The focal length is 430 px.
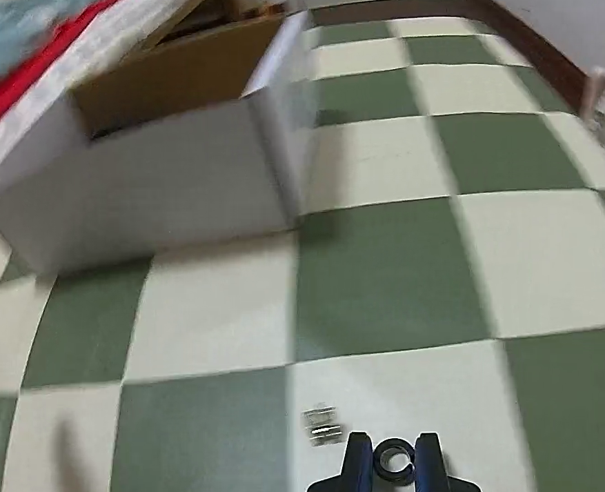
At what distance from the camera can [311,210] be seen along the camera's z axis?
0.202m

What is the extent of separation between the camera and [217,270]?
19.0 centimetres

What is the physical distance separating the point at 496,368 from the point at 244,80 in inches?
8.81

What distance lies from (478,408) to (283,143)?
12.3cm

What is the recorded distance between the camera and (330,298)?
16.4 centimetres

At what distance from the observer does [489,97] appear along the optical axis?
0.824ft

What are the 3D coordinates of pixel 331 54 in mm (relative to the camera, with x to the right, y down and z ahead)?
(17, -168, 345)

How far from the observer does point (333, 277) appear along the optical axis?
0.171 metres

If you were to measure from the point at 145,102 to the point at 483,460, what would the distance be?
0.284 meters

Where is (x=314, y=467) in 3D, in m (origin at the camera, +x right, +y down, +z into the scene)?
(0.002, 0.068, 0.120)

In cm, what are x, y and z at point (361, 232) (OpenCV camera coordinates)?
(2.6, -0.6, 18.5)

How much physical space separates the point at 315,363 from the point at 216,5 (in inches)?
93.38

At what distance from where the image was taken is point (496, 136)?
0.218 metres

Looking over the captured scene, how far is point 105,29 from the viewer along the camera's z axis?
2.643 ft

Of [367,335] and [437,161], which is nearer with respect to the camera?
[367,335]

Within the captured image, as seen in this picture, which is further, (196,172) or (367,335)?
(196,172)

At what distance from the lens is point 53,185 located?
0.578ft

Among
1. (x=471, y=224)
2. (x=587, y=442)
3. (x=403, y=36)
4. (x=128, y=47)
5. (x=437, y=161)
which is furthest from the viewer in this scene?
(x=128, y=47)

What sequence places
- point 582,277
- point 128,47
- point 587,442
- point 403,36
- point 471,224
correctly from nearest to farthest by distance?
point 587,442 → point 582,277 → point 471,224 → point 403,36 → point 128,47

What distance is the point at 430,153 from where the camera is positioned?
216 mm

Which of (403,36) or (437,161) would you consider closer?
(437,161)

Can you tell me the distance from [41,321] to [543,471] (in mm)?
245

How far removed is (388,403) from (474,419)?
29 millimetres
